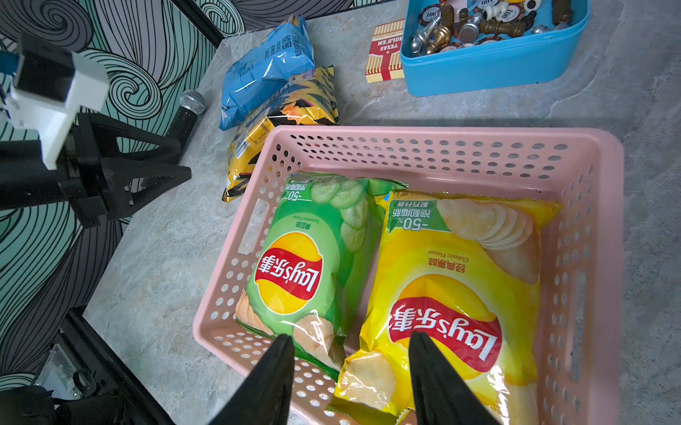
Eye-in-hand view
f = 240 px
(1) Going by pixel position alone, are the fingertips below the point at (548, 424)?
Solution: No.
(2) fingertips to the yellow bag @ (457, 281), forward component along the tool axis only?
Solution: Close to 0.079 m.
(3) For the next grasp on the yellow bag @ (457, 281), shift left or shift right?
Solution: Looks like right.
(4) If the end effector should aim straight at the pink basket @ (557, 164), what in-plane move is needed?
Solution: Slide 0.182 m to the right and 0.028 m up.
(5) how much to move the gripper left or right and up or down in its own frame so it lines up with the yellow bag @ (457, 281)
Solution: The in-plane displacement from the gripper axis to the yellow bag @ (457, 281) amounts to 0.083 m to the right and 0.039 m down.
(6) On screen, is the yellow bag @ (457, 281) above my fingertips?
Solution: Yes.
